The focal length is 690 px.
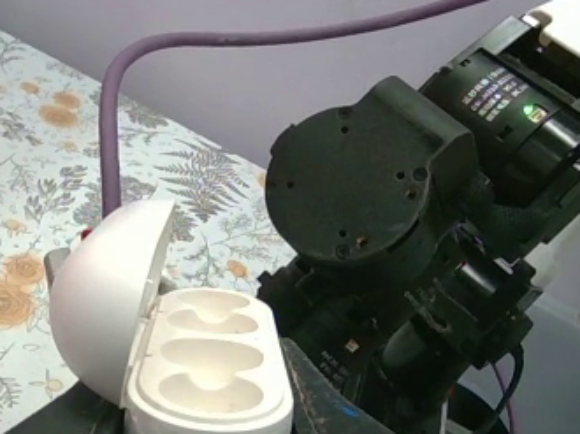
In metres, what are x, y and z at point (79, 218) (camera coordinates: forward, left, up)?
(0.566, 0.176, -0.001)

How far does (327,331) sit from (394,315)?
1.16 inches

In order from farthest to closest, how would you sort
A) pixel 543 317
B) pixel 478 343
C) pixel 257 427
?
pixel 543 317 > pixel 478 343 > pixel 257 427

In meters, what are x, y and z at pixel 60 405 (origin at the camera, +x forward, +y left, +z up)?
(0.098, 0.034, -0.028)

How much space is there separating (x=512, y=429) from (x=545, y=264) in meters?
0.194

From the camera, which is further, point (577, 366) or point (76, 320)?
point (577, 366)

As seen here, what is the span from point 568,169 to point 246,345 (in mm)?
228

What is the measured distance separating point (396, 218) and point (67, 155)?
479mm

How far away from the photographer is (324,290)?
29.8cm

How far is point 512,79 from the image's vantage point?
0.308 m

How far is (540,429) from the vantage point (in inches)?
24.04

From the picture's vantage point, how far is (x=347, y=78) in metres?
0.764

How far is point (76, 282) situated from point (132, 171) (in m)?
0.576

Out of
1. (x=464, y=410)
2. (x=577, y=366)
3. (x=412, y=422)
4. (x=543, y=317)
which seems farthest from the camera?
(x=543, y=317)

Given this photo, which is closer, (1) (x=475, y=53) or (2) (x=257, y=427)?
(2) (x=257, y=427)

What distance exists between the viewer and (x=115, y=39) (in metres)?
0.798

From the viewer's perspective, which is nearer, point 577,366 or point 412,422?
point 412,422

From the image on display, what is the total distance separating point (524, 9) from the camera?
0.703 m

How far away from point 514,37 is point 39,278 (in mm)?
351

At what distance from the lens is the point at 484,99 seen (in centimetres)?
30.6

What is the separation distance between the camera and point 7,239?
1.663 ft

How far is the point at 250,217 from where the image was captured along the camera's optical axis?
0.686 metres

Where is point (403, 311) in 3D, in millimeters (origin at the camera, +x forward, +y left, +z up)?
(301, -48, -41)
